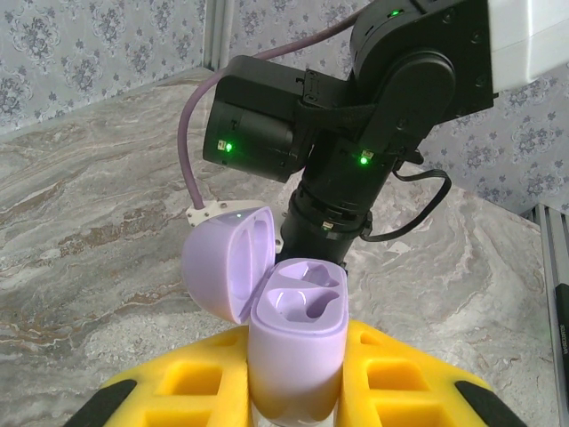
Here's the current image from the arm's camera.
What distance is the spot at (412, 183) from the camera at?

around 58 cm

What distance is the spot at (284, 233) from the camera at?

around 26 cm

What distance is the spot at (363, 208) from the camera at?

around 23 cm

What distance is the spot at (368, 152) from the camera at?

around 20 cm

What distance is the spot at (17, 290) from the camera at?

around 31 cm

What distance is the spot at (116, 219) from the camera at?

around 39 cm

